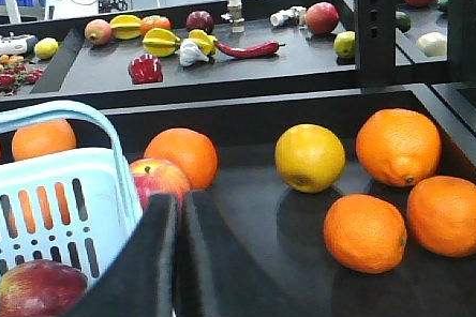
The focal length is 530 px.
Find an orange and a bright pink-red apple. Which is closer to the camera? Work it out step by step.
Orange: at (448, 209), depth ≈ 49.5 cm
Bright pink-red apple: at (154, 175), depth ≈ 59.1 cm
Depths: 49.5 < 59.1
Closer to the camera: orange
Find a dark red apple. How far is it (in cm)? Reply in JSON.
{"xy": [43, 286], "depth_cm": 45.1}
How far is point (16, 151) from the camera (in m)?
0.782
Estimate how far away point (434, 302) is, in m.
0.471
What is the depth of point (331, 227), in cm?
51.2
